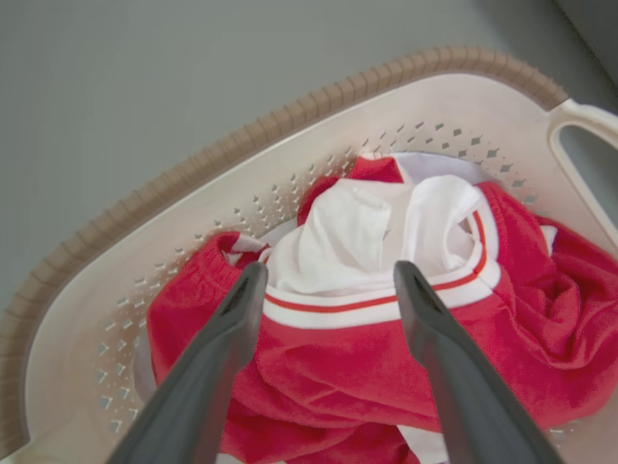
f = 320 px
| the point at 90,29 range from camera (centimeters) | 30.9 |
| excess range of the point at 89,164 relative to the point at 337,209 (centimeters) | 11.8 |
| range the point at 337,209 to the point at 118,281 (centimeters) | 12.3 |
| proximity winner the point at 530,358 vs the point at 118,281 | point at 530,358 |
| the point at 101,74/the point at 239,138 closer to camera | point at 239,138 |
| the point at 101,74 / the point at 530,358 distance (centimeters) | 40.0 |
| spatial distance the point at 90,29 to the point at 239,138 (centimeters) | 28.1 |
